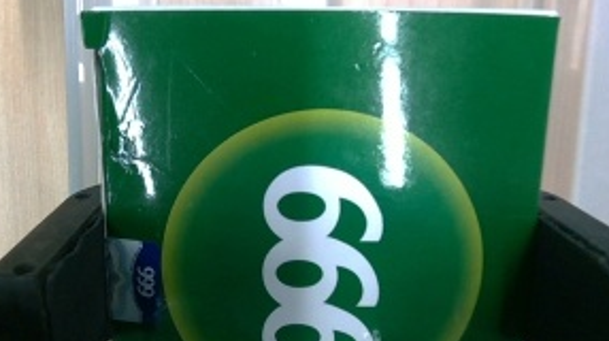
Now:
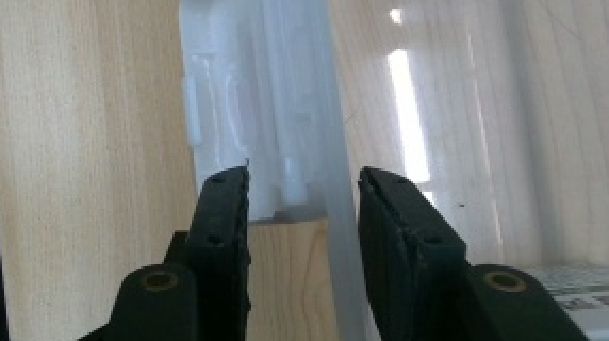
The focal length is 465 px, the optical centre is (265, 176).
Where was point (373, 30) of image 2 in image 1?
out of view
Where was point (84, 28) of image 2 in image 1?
out of view
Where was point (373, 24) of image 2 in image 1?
out of view
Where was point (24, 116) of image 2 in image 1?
out of view
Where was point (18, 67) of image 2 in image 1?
out of view
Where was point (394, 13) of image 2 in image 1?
out of view
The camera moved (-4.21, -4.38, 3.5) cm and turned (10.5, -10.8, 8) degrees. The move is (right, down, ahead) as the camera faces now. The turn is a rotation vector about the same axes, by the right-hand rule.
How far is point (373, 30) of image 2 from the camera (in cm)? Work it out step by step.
In image 1: out of view, so can't triangulate
Estimated depth: about 18.1 cm
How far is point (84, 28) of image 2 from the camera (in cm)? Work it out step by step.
In image 1: out of view, so can't triangulate
Estimated depth: about 19.3 cm
